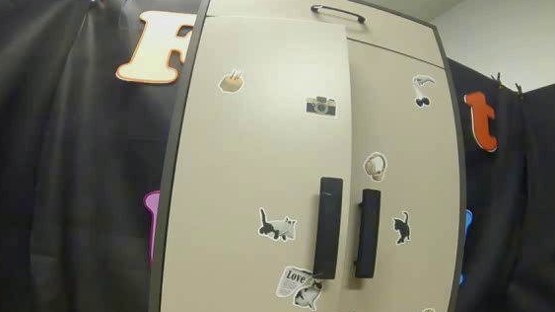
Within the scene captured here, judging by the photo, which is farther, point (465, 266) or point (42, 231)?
point (465, 266)

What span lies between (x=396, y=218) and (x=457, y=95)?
0.854 metres

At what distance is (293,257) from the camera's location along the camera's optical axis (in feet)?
1.370

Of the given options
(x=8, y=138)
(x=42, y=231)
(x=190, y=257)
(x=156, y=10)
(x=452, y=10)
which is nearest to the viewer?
(x=190, y=257)

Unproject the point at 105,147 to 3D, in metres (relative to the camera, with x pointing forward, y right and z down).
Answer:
(0.746, -0.448, -0.041)

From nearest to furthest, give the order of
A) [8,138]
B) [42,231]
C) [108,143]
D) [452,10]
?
[8,138] < [42,231] < [108,143] < [452,10]

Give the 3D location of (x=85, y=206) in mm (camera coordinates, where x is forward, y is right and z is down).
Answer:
(687, -490, 131)

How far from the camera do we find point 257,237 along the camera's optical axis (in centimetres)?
41.6

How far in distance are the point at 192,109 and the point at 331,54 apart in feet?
0.882

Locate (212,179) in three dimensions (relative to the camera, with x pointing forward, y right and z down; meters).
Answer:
(0.427, -0.090, 0.035)

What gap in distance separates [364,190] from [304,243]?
0.123m

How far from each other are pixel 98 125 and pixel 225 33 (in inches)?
18.99

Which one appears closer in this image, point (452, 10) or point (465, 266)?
point (465, 266)

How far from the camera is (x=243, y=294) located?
388 millimetres

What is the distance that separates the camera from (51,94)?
2.209 ft

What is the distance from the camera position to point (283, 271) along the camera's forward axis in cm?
40.9

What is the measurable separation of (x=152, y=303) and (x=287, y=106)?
0.384m

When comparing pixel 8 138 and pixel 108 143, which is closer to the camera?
pixel 8 138

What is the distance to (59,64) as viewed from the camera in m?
0.695

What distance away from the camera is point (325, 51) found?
0.536 meters

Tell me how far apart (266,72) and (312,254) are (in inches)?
12.81

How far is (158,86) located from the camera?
2.642 ft

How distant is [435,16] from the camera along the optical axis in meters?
2.100
